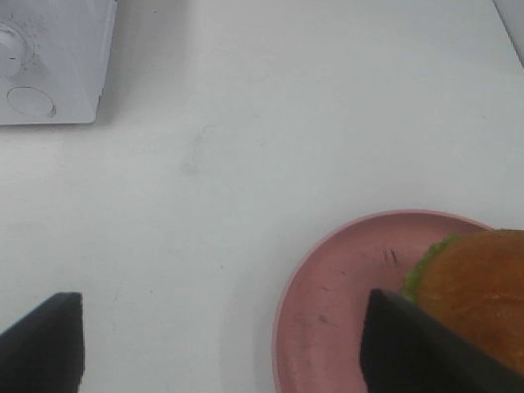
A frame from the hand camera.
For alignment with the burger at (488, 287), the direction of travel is right.
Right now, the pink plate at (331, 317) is 24.8 cm from the gripper tips.
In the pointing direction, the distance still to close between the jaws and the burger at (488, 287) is 12.1 cm.
